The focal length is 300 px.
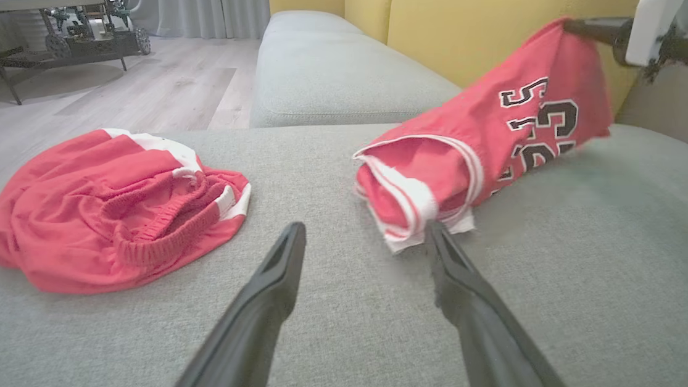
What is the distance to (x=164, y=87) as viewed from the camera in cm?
183.2

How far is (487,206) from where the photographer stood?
287mm

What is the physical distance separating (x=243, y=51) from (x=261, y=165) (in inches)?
113.37

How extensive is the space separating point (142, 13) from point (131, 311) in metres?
4.011

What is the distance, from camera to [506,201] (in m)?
0.295

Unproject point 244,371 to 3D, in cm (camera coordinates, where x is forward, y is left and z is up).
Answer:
(5.9, 2.0, -3.5)

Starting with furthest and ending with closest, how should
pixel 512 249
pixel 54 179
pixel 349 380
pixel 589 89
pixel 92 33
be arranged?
1. pixel 92 33
2. pixel 589 89
3. pixel 54 179
4. pixel 512 249
5. pixel 349 380

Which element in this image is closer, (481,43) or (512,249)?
(512,249)

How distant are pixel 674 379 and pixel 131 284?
37.0 cm

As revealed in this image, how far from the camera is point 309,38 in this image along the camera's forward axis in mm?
1207

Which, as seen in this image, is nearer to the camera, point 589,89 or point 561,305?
point 561,305

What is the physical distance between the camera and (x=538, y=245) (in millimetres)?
247

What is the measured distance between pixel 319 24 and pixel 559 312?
1.826 metres

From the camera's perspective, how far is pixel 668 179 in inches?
13.98

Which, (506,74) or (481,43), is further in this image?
(481,43)

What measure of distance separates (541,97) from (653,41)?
0.092 metres

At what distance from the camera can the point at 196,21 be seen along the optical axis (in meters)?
3.271

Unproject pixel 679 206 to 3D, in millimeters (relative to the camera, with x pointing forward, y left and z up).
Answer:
(306, -384, -14)

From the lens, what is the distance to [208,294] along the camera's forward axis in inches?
8.11

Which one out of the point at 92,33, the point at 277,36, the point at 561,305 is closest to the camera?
the point at 561,305

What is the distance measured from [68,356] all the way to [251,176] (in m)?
0.198

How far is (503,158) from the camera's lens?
0.855 ft

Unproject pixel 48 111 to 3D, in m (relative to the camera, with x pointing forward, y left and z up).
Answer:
(1.463, 1.401, 0.390)
